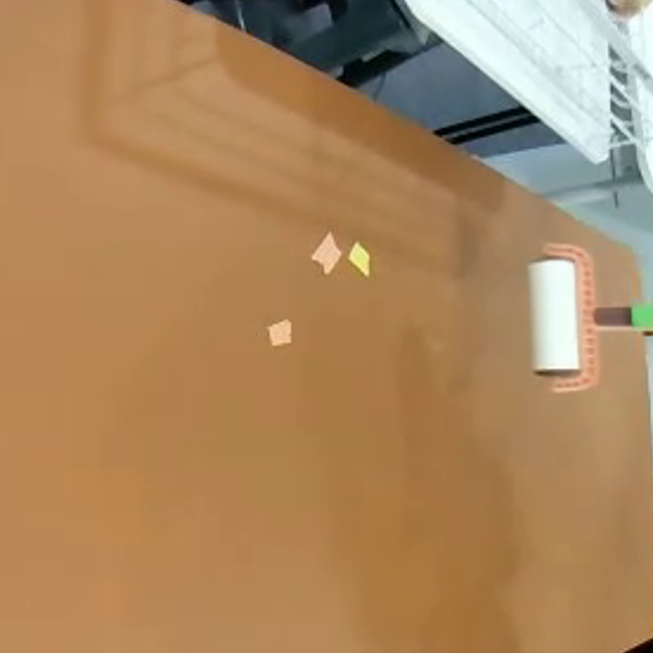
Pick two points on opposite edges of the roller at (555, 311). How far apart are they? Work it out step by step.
True size ≈ 10.6 cm
Endpoints: (555, 259), (555, 375)
Apparent size = 375 − 259 = 116 px
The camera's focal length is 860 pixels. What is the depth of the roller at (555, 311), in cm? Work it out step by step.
Distance = focal length × true size / apparent size = 860 × 10.6 / 116 = 78.6 cm
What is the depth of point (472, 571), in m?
0.80
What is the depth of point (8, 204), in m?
0.42
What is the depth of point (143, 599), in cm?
48.0
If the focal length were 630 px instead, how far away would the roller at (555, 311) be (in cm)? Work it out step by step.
Distance = focal length × true size / apparent size = 630 × 10.6 / 116 = 57.6 cm
